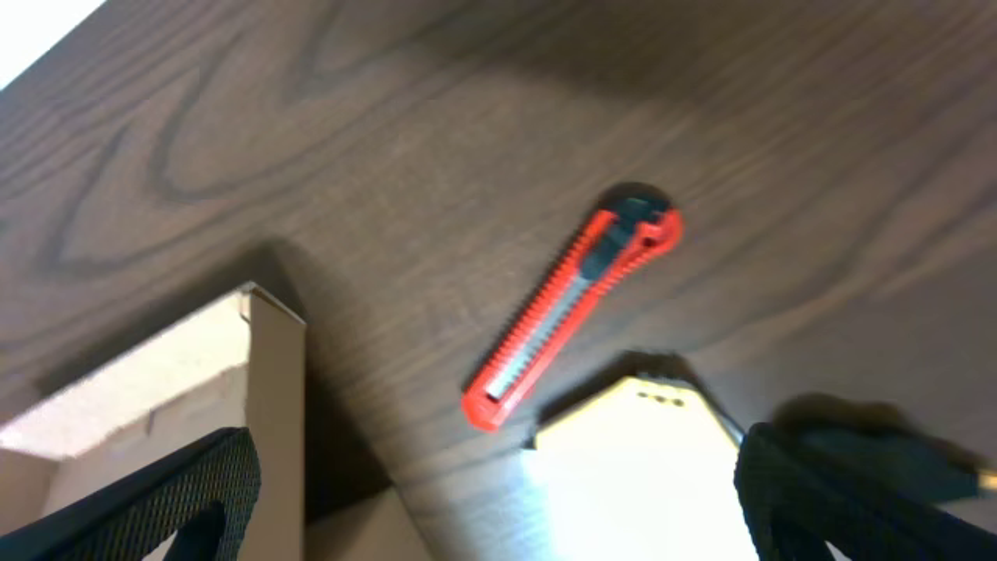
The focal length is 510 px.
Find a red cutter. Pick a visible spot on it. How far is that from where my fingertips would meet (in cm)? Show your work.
Where the fingertips would meet: pixel (492, 464), depth ≈ 9.5 cm
Red cutter: pixel (631, 232), depth ≈ 24.0 cm
Forward = object depth - fingertip depth = 24.0 - 9.5 = 14.5 cm
Right of the fingertips ≈ 6.5 cm
Down from the fingertips ≈ -5.6 cm
Total distance = √(forward² + right² + down²) = √(14.5² + 6.5² + (-5.6)²) = 16.8 cm
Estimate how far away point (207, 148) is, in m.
0.287
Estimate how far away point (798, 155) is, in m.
0.236
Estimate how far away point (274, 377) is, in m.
0.236
